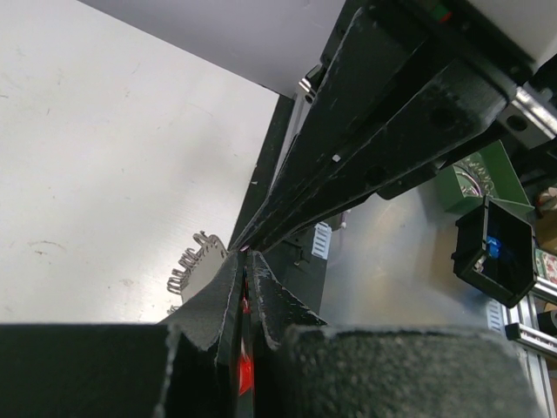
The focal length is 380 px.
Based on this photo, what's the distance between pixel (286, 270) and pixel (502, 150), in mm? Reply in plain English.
distance from pixel (286, 270) to pixel (502, 150) is roughly 658 millimeters
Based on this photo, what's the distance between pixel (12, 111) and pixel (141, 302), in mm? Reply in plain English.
distance from pixel (12, 111) to pixel (141, 302) is roughly 367 millimeters
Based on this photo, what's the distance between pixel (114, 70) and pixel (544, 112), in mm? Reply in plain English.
distance from pixel (114, 70) to pixel (544, 112) is roughly 705 millimeters
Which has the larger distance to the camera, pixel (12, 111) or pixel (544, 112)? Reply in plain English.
When pixel (12, 111) and pixel (544, 112) are compared by camera distance, the farther is pixel (12, 111).
